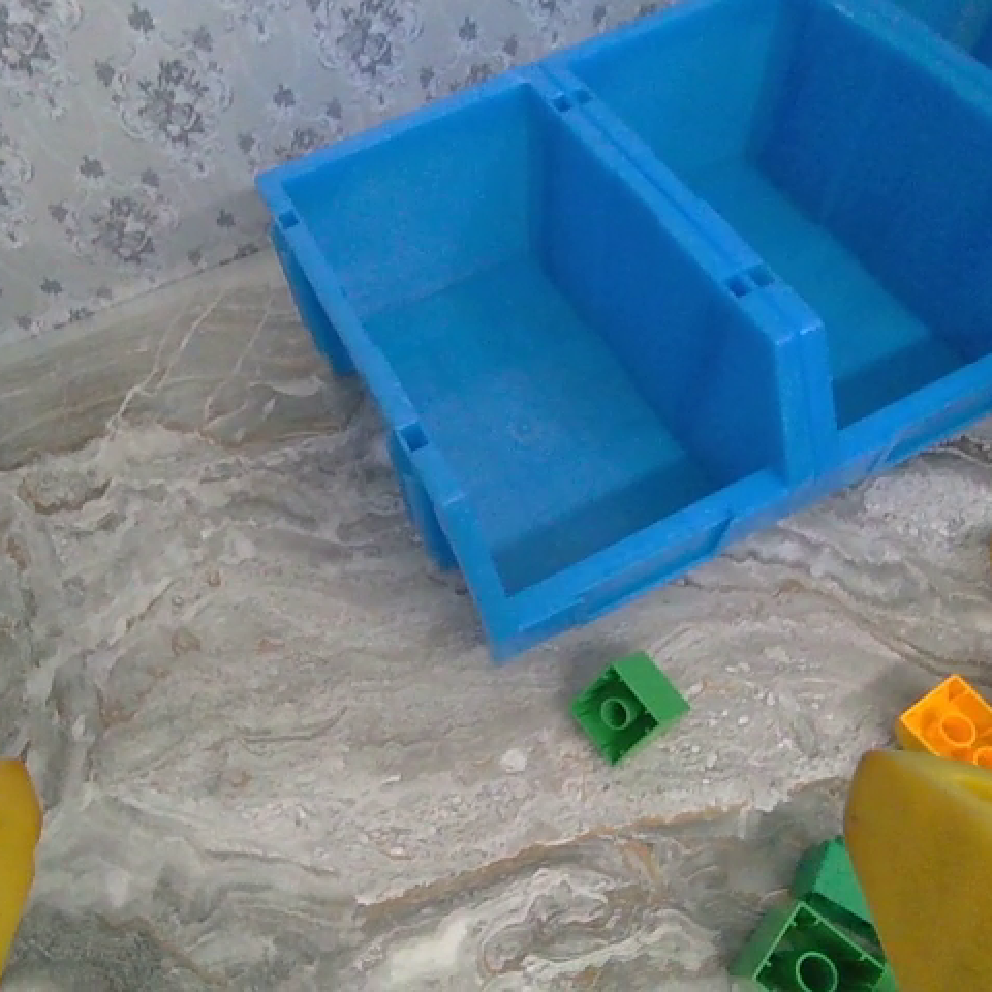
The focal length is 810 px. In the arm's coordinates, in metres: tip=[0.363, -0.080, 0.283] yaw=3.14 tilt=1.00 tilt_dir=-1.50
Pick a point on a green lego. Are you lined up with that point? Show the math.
Green lego: at (629, 703)
Where the gripper would land if it went straight down: (517, 935)
Offset right in the picture ~ 0.051 m
Offset up in the picture ~ 0.083 m
Picture right, in the arm's axes = (cos(yaw), sin(yaw)) = (cos(3.14), sin(3.14)) = (-1.000, 0.002)
Picture up, in the arm's axes = (-sin(yaw), cos(yaw)) = (-0.002, -1.000)
Move = offset right * picture right + offset up * picture up = 0.051 * (-1.000, 0.002) + 0.083 * (-0.002, -1.000) = (-0.051, -0.083) m
Target = tip + move = (0.363, -0.080) + (-0.051, -0.083) = (0.312, -0.163) m
Distance to move = sqrt((-0.051)**2 + (-0.083)**2) = 0.097 m
Lined up (within 0.02 m)? 0.097 >= 0.02, so no
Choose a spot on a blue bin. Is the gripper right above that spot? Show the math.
Blue bin: at (678, 277)
Where the gripper would land if it went straight down: (517, 935)
Offset right in the picture ~ 0.085 m
Offset up in the picture ~ 0.242 m
Picture right, in the arm's axes = (cos(yaw), sin(yaw)) = (cos(3.14), sin(3.14)) = (-1.000, 0.002)
Picture up, in the arm's axes = (-sin(yaw), cos(yaw)) = (-0.002, -1.000)
Move = offset right * picture right + offset up * picture up = 0.085 * (-1.000, 0.002) + 0.242 * (-0.002, -1.000) = (-0.085, -0.242) m
Target = tip + move = (0.363, -0.080) + (-0.085, -0.242) = (0.278, -0.322) m
Distance to move = sqrt((-0.085)**2 + (-0.242)**2) = 0.256 m
Lined up (within 0.02 m)? 0.256 >= 0.02, so no
